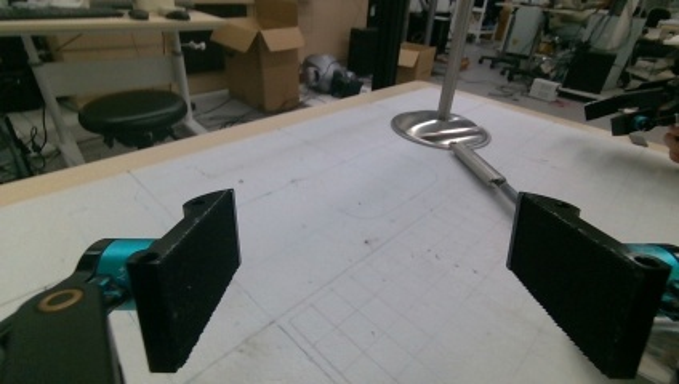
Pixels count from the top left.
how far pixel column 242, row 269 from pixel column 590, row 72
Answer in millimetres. 3718
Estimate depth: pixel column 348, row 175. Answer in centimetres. 39.0
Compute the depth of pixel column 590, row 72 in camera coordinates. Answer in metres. 3.004
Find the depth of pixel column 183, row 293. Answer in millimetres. 71
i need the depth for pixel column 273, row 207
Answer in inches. 12.9
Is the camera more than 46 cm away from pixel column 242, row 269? No
